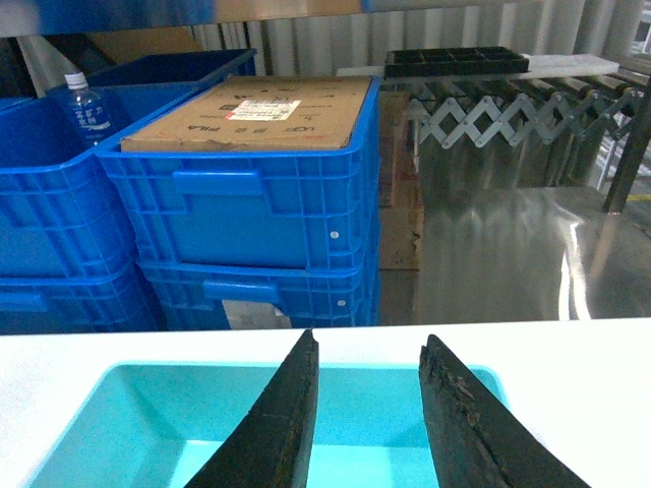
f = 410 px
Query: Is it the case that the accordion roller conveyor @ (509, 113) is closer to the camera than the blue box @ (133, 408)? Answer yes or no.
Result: no
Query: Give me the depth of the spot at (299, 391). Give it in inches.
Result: 3.1 inches
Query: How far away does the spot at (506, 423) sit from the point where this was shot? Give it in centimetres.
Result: 7.1 centimetres
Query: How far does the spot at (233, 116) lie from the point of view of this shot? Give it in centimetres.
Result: 61.4 centimetres
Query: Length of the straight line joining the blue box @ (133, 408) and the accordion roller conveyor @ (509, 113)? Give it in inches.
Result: 52.0 inches
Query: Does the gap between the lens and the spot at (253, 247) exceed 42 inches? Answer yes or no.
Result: no
